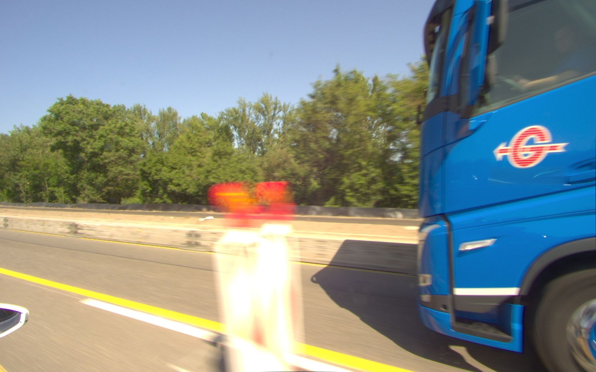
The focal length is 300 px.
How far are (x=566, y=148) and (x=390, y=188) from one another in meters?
14.3

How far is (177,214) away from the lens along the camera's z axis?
1808 centimetres

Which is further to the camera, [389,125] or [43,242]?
[389,125]

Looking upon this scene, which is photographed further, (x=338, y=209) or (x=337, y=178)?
(x=337, y=178)

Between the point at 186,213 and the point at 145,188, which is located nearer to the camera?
the point at 186,213

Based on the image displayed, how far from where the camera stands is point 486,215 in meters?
2.39

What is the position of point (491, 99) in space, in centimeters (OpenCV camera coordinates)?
(147, -67, 232)

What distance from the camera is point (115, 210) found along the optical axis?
22.7 meters

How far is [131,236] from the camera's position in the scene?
9.39 m

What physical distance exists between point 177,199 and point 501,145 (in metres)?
25.8

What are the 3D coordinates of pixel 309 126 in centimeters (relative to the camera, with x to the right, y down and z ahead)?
(63, -354, 1714)

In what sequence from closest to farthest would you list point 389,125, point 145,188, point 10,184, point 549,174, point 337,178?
1. point 549,174
2. point 389,125
3. point 337,178
4. point 145,188
5. point 10,184

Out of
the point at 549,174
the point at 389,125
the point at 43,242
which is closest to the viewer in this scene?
the point at 549,174

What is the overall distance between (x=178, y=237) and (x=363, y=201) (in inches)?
430

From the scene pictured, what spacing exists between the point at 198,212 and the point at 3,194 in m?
41.8

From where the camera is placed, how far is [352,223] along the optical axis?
465 inches

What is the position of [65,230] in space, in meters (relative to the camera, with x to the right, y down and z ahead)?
(-8.57, 1.36, 11.22)

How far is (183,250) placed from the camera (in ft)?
26.2

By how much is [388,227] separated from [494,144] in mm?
8773

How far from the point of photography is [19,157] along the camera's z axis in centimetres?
3600

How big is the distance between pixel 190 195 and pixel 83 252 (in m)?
17.4

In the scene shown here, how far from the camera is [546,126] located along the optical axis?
2150mm

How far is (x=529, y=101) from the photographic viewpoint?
2155mm
